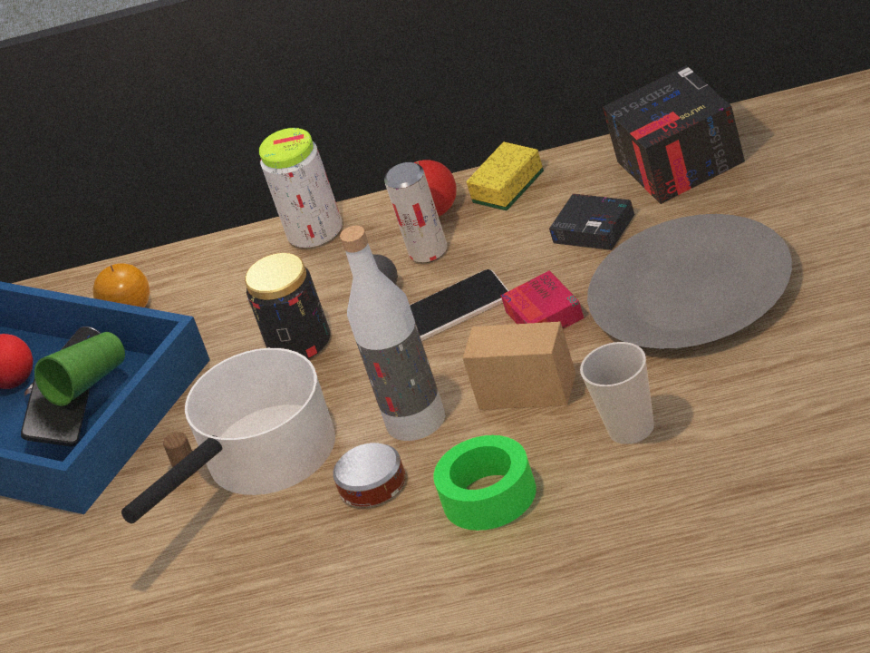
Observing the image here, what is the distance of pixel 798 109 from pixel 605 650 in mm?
999

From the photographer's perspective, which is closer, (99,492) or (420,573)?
(420,573)

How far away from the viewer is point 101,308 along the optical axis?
432.9 cm

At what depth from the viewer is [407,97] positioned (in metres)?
4.72

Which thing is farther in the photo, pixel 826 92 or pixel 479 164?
pixel 479 164

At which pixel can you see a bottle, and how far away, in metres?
(390, 345), 3.982 metres

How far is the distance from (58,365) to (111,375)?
0.339 feet

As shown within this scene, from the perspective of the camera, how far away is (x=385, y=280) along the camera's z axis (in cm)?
396.3

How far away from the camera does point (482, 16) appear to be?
464.4 cm

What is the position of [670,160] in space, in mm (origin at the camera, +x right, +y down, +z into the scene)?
(306, -215, 4288)

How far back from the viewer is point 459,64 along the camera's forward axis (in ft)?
15.39

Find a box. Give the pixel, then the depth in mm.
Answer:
(592,221), 4282 mm

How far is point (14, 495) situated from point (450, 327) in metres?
0.60

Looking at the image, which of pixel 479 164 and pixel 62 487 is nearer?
pixel 62 487

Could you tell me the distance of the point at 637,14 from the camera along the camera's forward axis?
15.288ft

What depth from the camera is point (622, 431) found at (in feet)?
12.97

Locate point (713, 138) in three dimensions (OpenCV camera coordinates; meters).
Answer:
(0.364, -0.246, 4.300)

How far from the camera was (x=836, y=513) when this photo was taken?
3.78 meters

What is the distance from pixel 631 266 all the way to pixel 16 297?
836mm
